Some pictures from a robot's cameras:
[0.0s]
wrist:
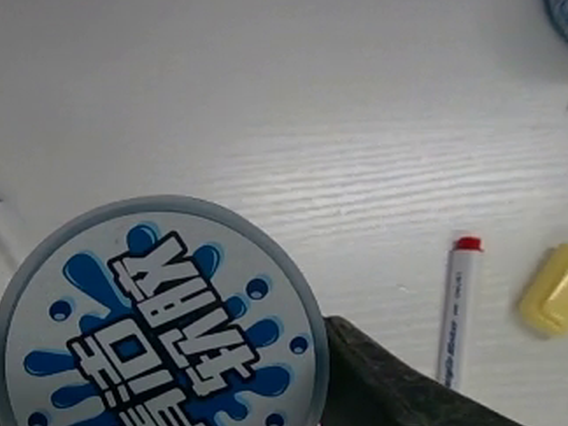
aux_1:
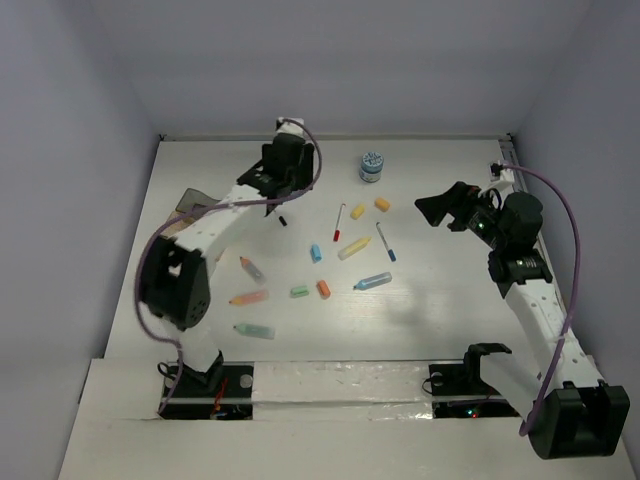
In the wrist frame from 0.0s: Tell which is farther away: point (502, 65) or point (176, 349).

point (502, 65)

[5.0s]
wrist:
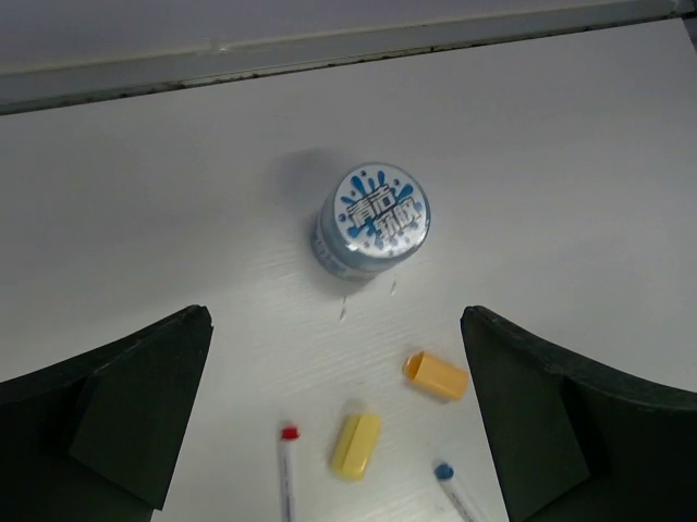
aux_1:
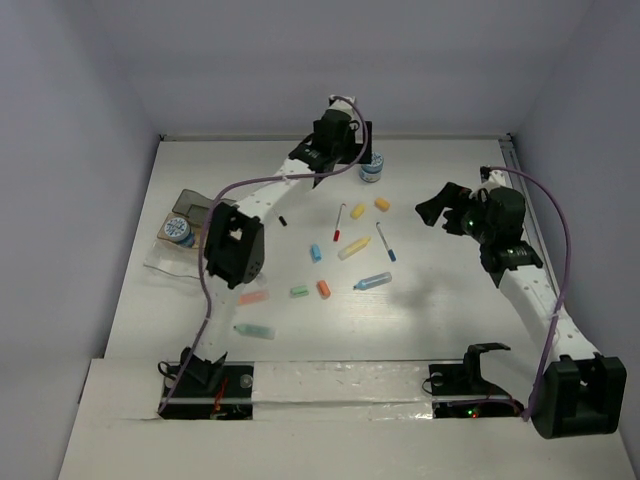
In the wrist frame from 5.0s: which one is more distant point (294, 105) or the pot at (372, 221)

point (294, 105)

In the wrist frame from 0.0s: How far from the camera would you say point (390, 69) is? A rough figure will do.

14 in

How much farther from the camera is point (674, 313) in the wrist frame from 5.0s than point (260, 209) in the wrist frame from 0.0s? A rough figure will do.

2 in

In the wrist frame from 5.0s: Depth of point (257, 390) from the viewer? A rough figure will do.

11 in

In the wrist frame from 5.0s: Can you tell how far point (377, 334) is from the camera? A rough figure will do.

12 in

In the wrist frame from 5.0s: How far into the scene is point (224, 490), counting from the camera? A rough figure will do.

11 in

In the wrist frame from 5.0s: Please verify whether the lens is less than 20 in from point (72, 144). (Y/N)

Y

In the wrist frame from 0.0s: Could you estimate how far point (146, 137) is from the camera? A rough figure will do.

13 in

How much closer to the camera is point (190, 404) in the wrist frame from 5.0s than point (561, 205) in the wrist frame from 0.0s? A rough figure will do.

8 in

